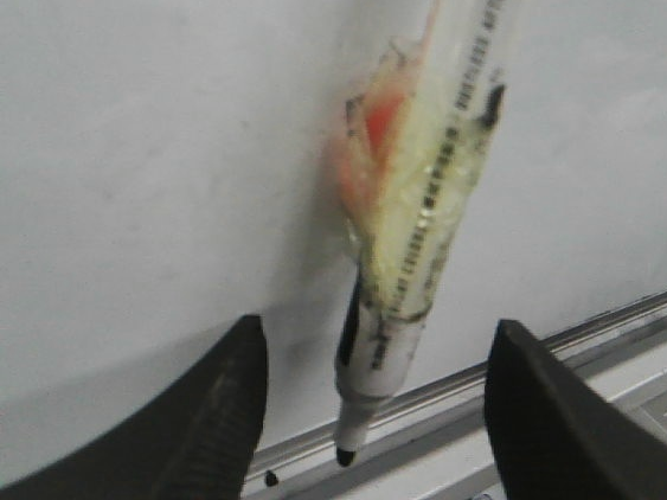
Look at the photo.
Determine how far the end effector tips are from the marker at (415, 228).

roughly 3.3 centimetres

